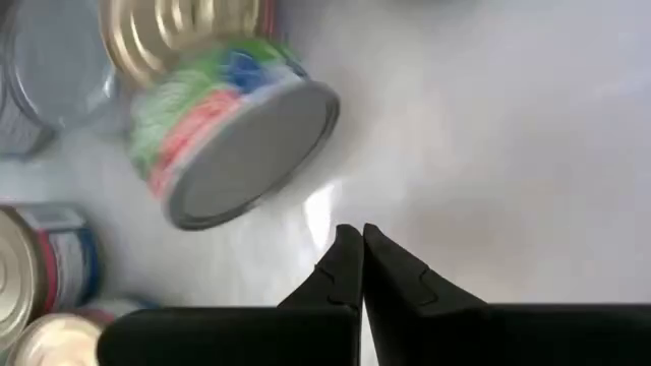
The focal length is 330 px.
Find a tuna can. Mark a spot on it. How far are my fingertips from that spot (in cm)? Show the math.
Where the fingertips would meet: pixel (359, 243), depth ≈ 11.0 cm
Tuna can: pixel (236, 120), depth ≈ 10.8 cm
Forward = object depth − fingertip depth = 10.8 − 11.0 = -0.2 cm
Right of the fingertips ≈ -4.0 cm
Down from the fingertips ≈ -4.0 cm
Total distance = √(forward² + right² + down²) = √((-0.2)² + (-4.0)² + (-4.0)²) = 5.7 cm
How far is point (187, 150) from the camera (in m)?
0.11
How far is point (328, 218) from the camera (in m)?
0.19
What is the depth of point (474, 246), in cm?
16.9
